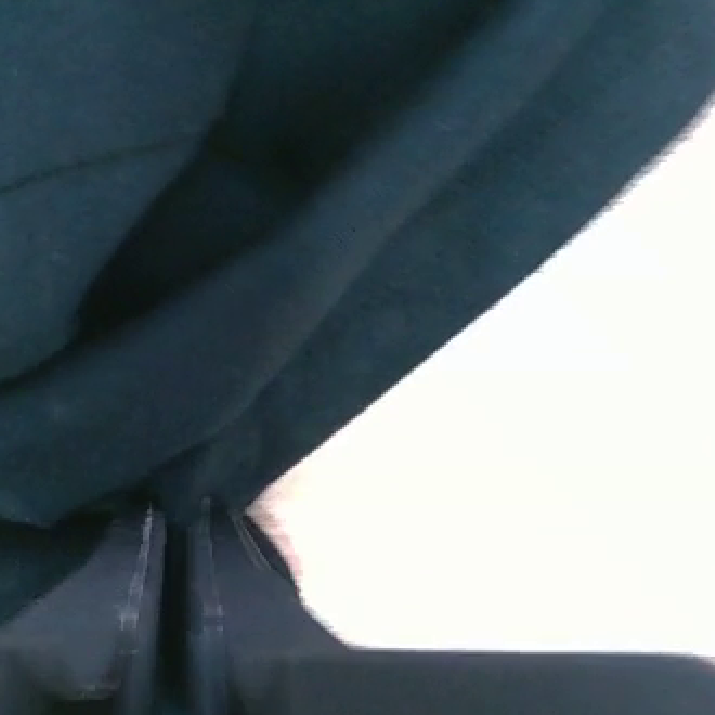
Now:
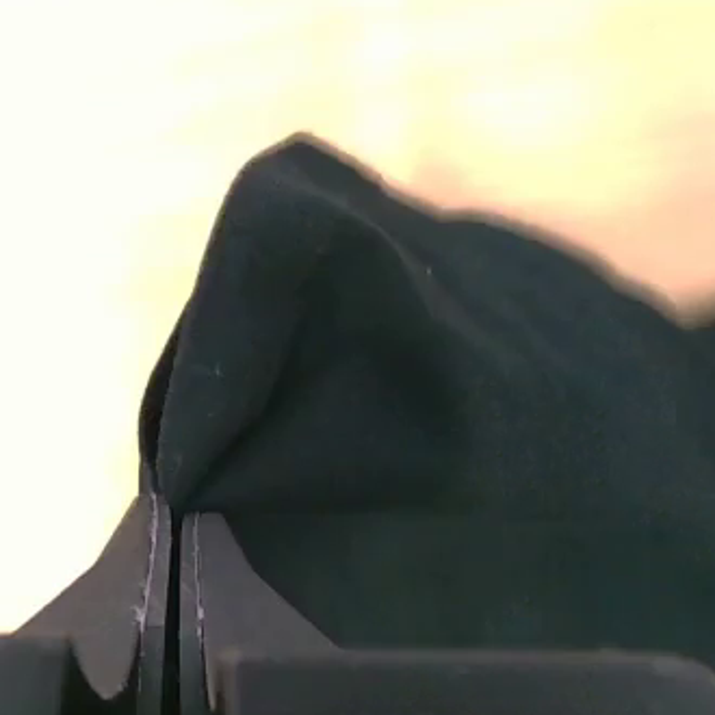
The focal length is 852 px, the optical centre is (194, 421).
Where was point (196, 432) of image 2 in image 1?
moved
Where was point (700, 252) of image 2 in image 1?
out of view
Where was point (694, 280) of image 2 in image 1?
out of view
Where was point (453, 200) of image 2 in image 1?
out of view
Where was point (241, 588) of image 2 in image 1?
on the gripper
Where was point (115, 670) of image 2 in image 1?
on the gripper
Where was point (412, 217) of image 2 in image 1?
out of view
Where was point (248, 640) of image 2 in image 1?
on the gripper
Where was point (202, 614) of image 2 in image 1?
on the gripper
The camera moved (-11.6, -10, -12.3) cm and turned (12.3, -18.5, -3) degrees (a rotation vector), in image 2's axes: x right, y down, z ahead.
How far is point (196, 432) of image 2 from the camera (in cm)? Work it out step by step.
In image 1: it moved, so can't triangulate
Estimated depth ≈ 14.1 cm
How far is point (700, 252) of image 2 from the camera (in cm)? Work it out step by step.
In image 1: out of view, so can't triangulate
Estimated depth ≈ 27.8 cm
